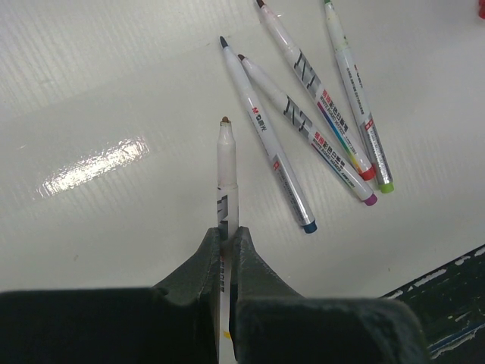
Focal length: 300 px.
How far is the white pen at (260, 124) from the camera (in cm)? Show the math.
Physical size: about 13.4 cm
Edges: (220, 38), (312, 232)
Size in pixels = sqrt((312 - 220)^2 + (232 - 38)^2) = 215 px
Depth = focal length * physical size / size in pixels = 300 * 13.4 / 215 = 18.7 cm
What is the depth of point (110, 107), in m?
0.170
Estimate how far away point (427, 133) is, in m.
0.209
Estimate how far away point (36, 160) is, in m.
0.168
